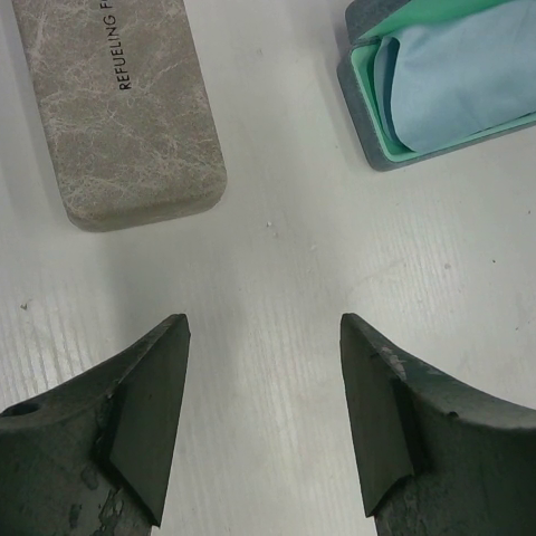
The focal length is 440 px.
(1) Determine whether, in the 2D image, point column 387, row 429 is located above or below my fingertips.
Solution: Below
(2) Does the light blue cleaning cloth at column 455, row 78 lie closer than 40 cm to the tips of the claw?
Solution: Yes
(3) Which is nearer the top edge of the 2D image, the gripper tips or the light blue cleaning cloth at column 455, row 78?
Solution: The light blue cleaning cloth at column 455, row 78
